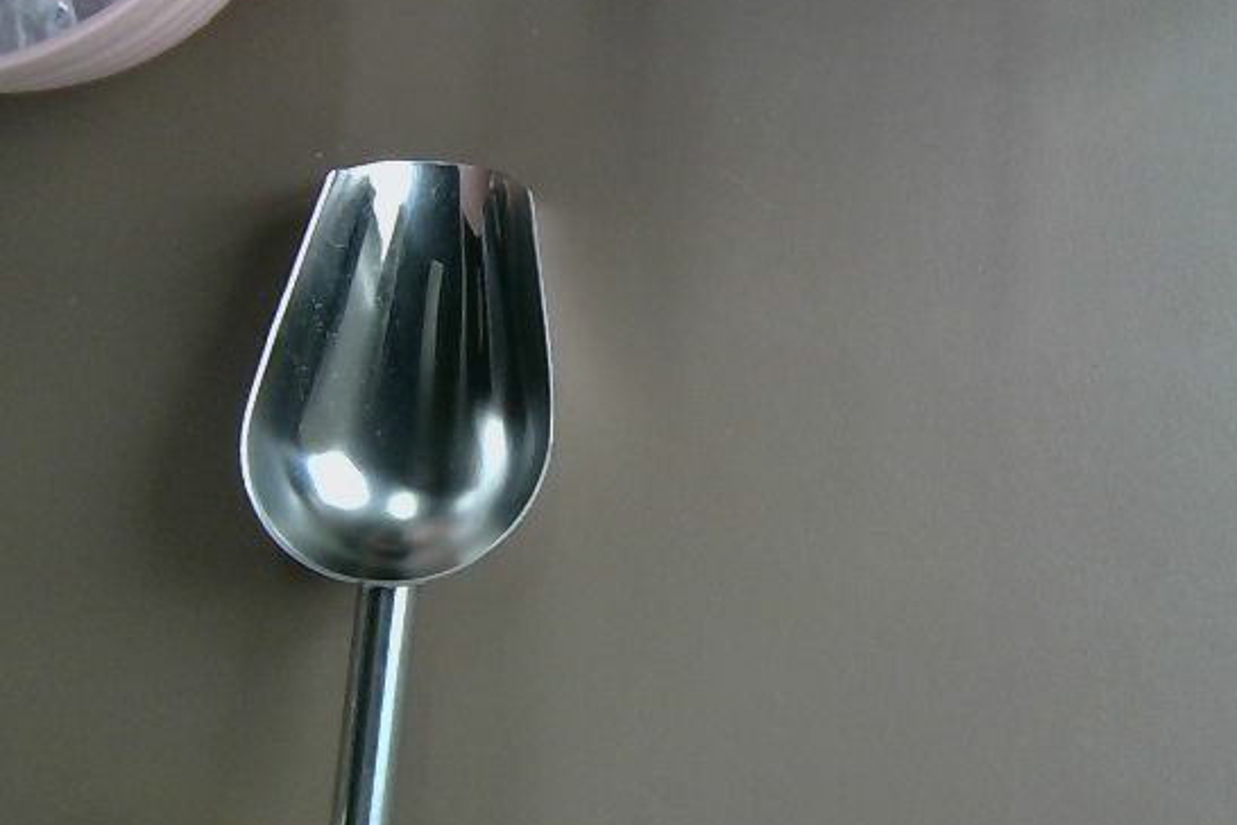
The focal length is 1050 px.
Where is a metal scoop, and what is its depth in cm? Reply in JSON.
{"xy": [399, 409], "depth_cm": 35.6}
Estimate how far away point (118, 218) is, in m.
0.375
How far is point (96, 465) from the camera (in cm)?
37.1
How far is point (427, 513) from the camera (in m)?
0.353
